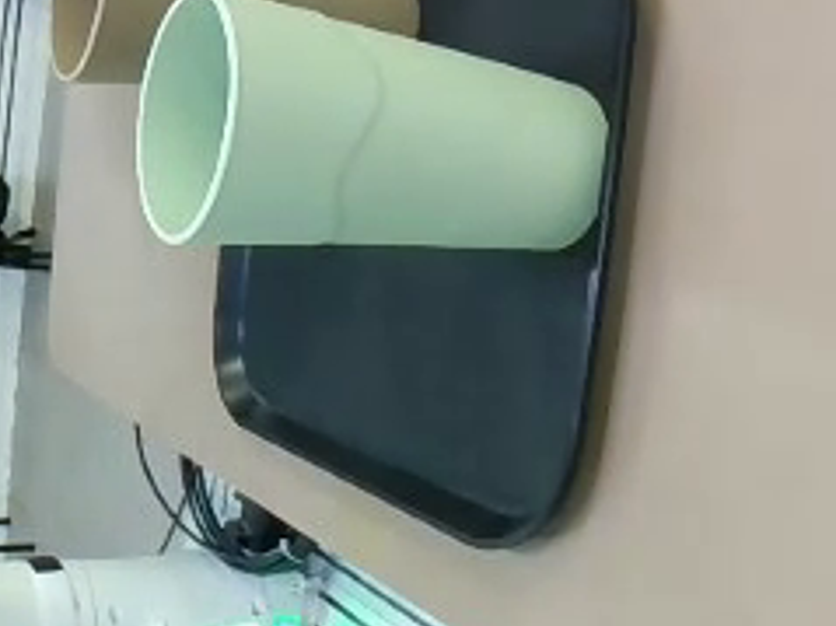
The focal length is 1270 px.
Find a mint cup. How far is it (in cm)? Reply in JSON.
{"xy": [295, 127], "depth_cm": 38.2}
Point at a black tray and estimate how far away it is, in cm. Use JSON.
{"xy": [428, 372], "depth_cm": 56.6}
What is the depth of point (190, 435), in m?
0.828
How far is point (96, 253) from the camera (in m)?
1.012
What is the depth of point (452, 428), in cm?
55.1
